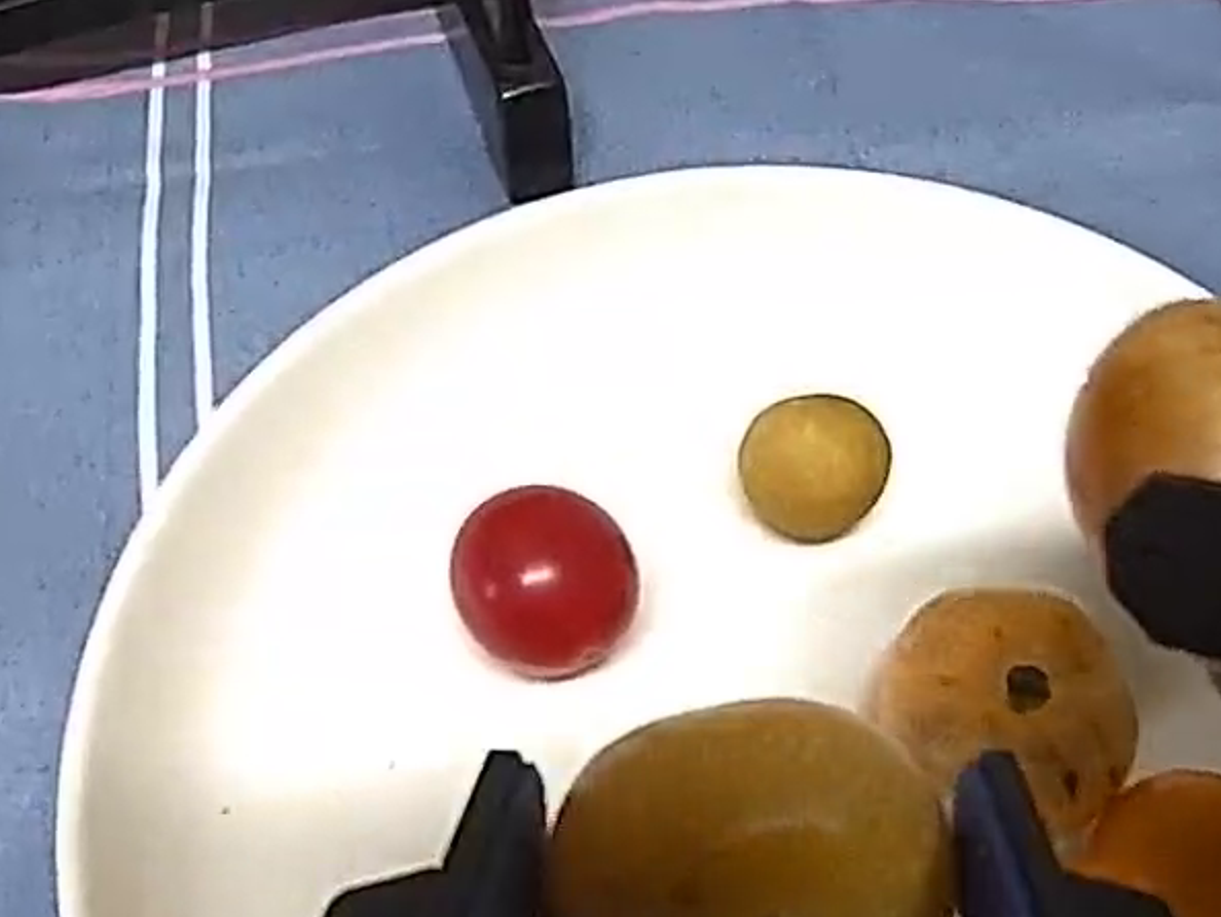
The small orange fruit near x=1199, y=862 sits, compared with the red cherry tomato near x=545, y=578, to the right in the photo.
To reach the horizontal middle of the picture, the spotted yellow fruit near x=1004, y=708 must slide left.
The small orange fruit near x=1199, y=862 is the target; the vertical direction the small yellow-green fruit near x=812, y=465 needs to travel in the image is down.
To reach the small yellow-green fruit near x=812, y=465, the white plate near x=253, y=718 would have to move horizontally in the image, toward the right.
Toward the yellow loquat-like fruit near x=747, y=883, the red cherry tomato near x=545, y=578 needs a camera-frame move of 32 mm right, 18 mm down and 94 mm back.
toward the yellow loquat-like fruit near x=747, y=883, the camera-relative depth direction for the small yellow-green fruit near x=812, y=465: closer
